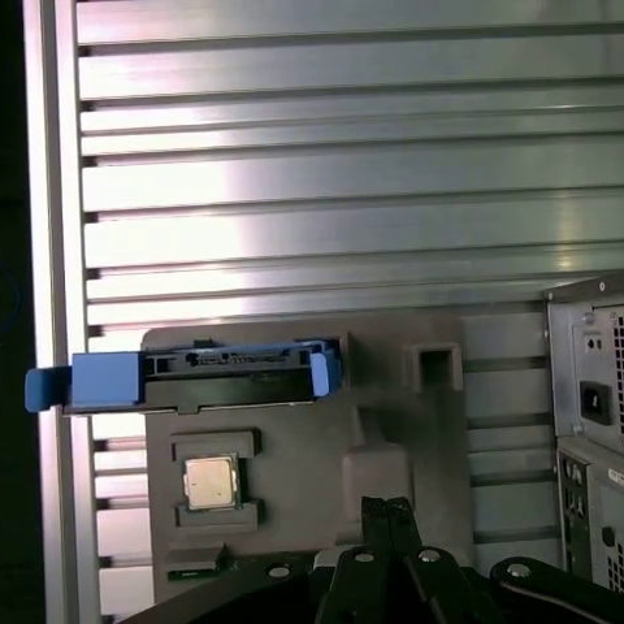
Any idea how wide the processor chip seen at (209, 480) is?
0.034 m.
Please report the distance between the lens and the processor chip seen at (209, 480).
0.331 m.
